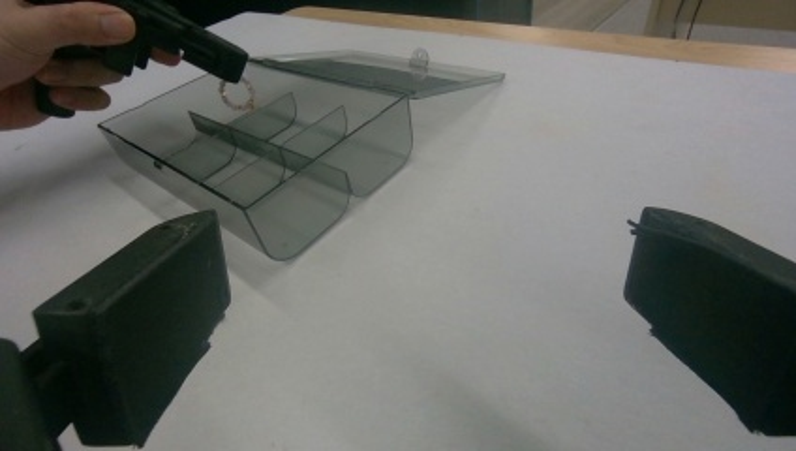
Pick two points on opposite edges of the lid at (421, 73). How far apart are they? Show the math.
True span ≈ 16.9 cm
Opposite edges: (291, 73), (496, 73)
Span in pixels = 496 − 291 = 205 px
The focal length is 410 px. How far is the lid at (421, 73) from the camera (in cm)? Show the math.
Distance = focal length × true span ÷ span in pixels = 410 × 16.9 ÷ 205 = 33.8 cm
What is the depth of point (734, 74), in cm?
29.2
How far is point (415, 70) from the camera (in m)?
0.38
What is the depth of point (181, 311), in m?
0.07
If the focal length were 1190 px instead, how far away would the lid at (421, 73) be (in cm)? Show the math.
Distance = focal length × true span ÷ span in pixels = 1190 × 16.9 ÷ 205 = 98.1 cm
